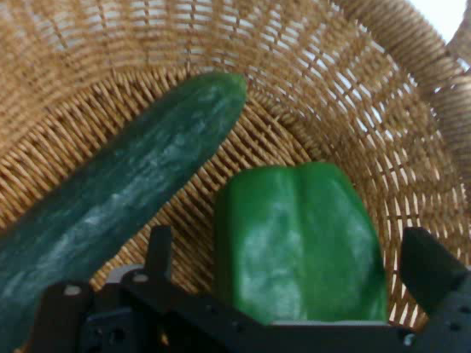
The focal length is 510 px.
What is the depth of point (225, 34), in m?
0.269
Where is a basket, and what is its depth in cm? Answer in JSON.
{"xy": [95, 72], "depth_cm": 27.2}
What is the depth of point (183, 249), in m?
0.252
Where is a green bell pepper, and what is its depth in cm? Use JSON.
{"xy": [300, 225], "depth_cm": 19.6}
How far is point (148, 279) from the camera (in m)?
0.128
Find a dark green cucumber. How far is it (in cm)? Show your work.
Location: (113, 199)
Edges: (57, 187), (118, 251)
Size in the image = √((118 - 57)² + (251 - 187)²) = 88 px
Actual size ≈ 3.6 cm
Distance = focal length · actual size / size in the image = 510 · 3.6 / 88 = 20.9 cm
